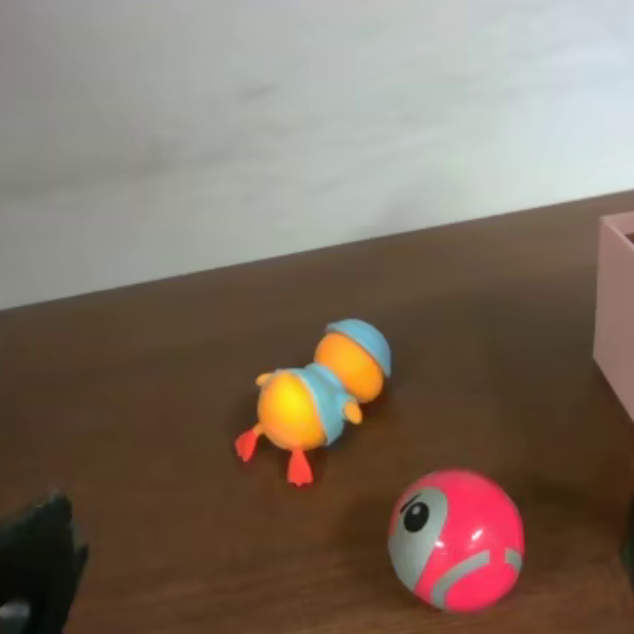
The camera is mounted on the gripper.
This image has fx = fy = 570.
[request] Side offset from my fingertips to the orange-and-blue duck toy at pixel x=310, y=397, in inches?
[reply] Left: 1.1 inches
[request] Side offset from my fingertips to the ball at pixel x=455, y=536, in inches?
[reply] Right: 1.5 inches
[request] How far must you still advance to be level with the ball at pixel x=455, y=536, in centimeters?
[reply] 9.3 centimeters
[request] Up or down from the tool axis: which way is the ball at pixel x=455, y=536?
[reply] Down
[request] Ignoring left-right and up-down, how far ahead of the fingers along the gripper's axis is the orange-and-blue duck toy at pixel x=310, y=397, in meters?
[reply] 0.210 meters
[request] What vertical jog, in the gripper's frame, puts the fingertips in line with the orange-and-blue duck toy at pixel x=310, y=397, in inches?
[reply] Down: 4.6 inches
